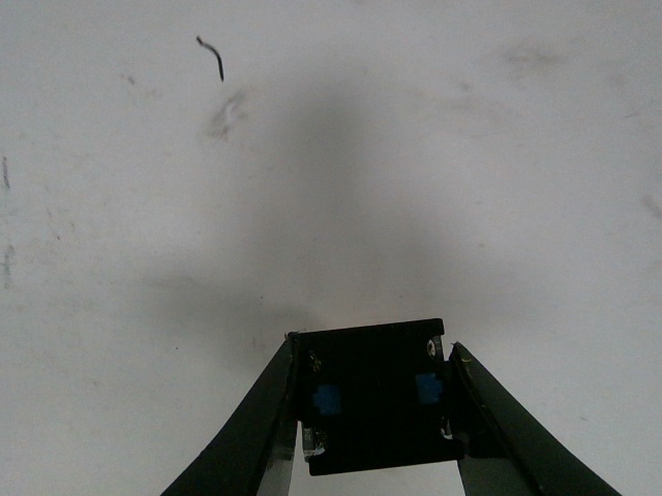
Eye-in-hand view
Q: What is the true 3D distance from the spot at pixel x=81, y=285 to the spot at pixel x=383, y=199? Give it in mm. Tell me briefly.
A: Around 187 mm.
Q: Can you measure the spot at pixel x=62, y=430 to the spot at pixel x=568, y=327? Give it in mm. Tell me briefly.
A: Close to 283 mm.
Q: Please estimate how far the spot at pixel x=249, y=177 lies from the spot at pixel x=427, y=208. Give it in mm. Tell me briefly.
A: roughly 116 mm
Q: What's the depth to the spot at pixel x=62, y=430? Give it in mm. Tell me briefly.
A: Approximately 210 mm.
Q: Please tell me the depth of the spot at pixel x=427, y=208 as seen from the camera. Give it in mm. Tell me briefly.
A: About 263 mm from the camera.
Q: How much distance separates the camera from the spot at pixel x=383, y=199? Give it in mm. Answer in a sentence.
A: The spot at pixel x=383, y=199 sits about 264 mm away.
